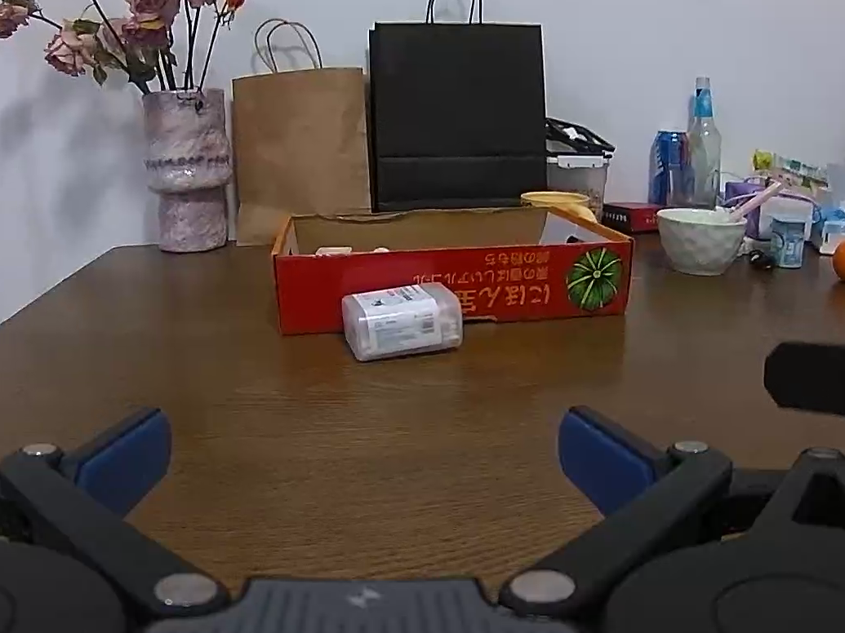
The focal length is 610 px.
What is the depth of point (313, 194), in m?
0.902
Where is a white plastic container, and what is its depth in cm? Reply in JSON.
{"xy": [402, 323], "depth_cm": 45.1}
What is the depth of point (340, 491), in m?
0.298
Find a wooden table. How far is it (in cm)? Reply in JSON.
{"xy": [370, 412], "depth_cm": 38.3}
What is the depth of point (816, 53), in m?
0.956
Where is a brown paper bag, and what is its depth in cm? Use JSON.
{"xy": [297, 149], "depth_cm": 90.1}
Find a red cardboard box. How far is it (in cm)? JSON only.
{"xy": [451, 281], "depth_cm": 51.8}
